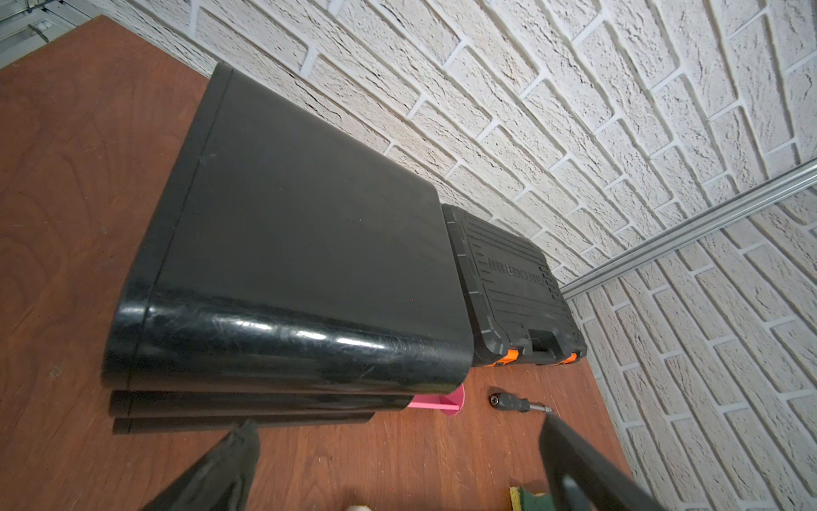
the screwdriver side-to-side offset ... 16.5 centimeters to the right
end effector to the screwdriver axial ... 25.0 centimeters
